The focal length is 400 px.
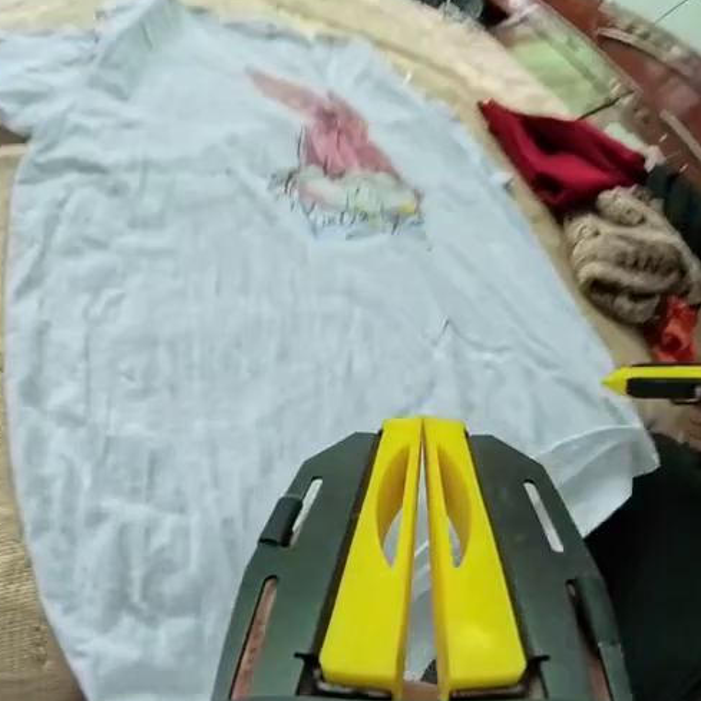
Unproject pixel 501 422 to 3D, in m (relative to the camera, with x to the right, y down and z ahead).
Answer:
(0.121, 0.055, 0.304)

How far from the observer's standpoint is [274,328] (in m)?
0.259

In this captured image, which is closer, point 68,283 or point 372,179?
point 68,283

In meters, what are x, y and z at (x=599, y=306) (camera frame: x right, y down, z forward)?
(0.400, -0.088, 0.579)

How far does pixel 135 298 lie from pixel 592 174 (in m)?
0.799

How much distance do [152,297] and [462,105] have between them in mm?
809

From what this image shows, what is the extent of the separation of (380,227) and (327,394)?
185 millimetres

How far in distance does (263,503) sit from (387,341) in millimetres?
148

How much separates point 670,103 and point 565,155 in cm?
99.6

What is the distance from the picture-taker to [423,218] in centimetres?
40.9

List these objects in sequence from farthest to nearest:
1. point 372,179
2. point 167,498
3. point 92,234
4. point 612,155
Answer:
point 612,155 > point 372,179 > point 92,234 > point 167,498

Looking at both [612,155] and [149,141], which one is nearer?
[149,141]

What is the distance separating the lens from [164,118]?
322 millimetres

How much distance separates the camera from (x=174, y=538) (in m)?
0.171

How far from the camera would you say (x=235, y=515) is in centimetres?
19.1

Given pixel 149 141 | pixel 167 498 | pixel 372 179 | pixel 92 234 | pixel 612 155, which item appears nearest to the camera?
pixel 167 498

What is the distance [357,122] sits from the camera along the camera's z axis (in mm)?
468

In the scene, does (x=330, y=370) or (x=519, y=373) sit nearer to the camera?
(x=330, y=370)

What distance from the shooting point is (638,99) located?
1123 millimetres

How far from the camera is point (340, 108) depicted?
47.4 centimetres

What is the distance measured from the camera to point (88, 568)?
0.145 meters

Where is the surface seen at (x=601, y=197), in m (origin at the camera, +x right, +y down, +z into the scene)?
(0.445, -0.306, 0.636)

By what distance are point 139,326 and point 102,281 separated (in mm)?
39
